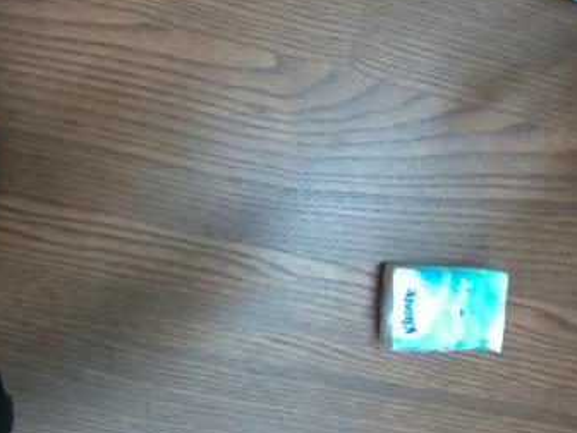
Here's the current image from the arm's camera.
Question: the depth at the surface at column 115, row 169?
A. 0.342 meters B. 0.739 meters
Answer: A. 0.342 meters

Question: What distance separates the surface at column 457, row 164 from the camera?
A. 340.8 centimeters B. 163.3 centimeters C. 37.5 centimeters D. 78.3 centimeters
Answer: C. 37.5 centimeters

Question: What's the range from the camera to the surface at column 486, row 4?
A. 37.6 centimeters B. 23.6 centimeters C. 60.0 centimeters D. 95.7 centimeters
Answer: A. 37.6 centimeters

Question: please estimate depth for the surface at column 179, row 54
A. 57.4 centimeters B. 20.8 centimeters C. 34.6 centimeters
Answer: C. 34.6 centimeters

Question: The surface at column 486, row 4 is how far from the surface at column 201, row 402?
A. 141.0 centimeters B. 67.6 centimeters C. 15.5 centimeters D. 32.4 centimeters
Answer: D. 32.4 centimeters

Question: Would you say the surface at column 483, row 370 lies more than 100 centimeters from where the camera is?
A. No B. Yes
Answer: A. No

